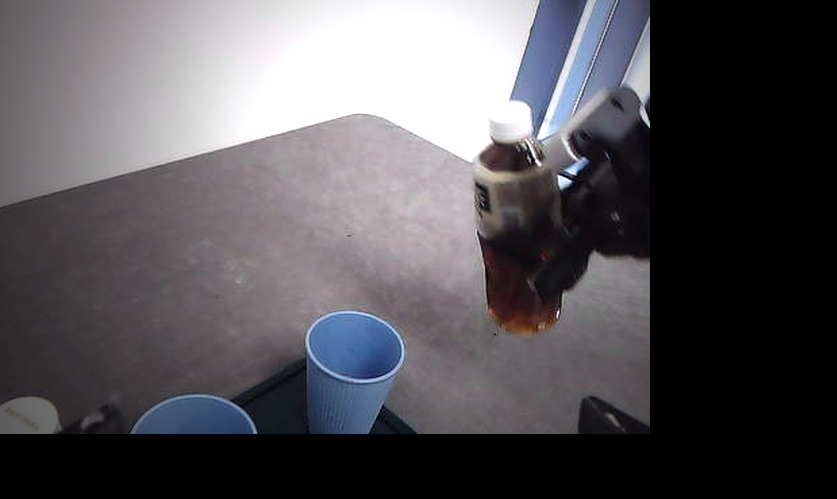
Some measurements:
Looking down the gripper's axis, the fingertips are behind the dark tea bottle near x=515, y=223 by 365 mm.
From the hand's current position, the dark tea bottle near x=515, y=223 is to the right.
